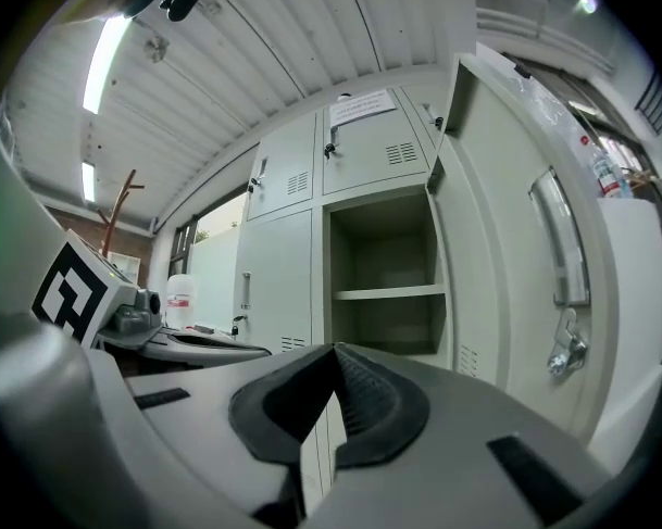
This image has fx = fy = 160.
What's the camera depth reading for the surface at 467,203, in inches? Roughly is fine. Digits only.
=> 6
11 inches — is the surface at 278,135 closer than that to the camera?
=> No.
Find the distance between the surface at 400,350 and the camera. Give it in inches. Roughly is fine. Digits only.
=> 21
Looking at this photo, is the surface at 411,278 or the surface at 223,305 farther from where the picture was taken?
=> surface at 223,305
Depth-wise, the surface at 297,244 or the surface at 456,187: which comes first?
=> surface at 456,187
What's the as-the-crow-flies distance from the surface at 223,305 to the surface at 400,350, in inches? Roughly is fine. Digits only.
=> 73
